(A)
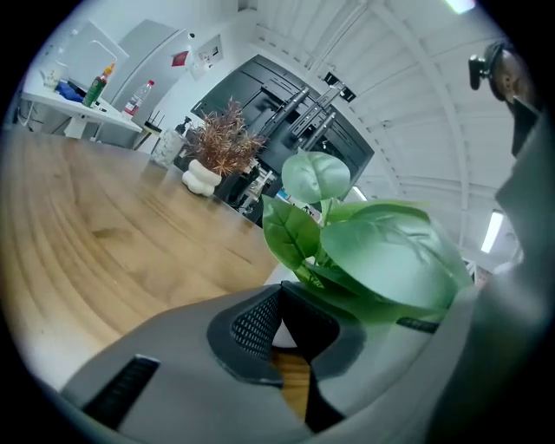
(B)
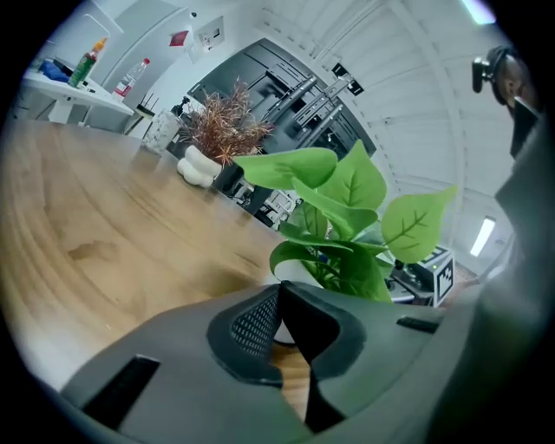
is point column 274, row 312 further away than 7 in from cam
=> no
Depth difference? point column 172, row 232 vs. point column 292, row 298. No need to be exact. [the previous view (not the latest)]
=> about 3 in
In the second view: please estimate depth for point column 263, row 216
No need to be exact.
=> about 85 in
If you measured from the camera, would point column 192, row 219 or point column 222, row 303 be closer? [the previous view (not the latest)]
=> point column 222, row 303
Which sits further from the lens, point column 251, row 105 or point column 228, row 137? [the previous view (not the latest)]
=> point column 251, row 105
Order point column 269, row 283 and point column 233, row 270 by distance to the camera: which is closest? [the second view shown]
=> point column 233, row 270
